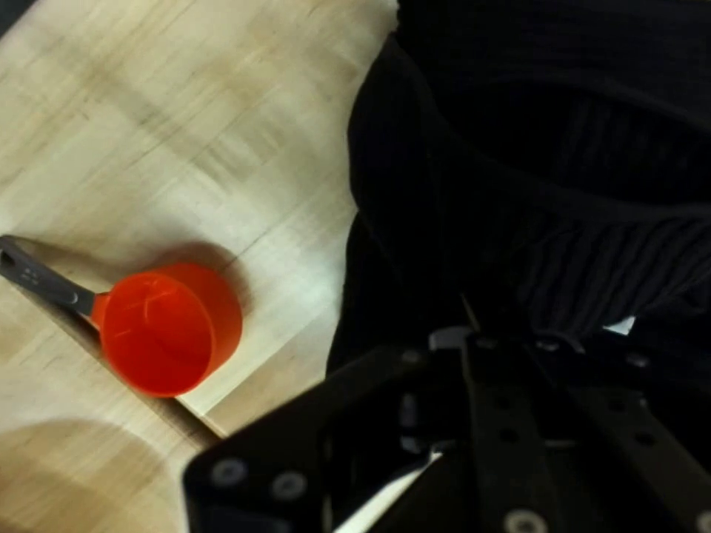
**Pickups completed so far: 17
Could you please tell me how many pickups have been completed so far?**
17 pickups

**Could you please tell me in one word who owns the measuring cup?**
Unknown

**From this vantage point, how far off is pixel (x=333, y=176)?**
around 0.287 m

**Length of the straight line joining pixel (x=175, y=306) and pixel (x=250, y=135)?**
around 0.101 m

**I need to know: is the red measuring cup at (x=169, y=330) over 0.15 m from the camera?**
yes

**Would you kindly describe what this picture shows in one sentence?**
An orange-red measuring cup with a dark handle lies on a light wooden surface beside a bunched-up piece of black ribbed fabric, with a dark gripper at the bottom edge.

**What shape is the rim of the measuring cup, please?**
Roughly circular

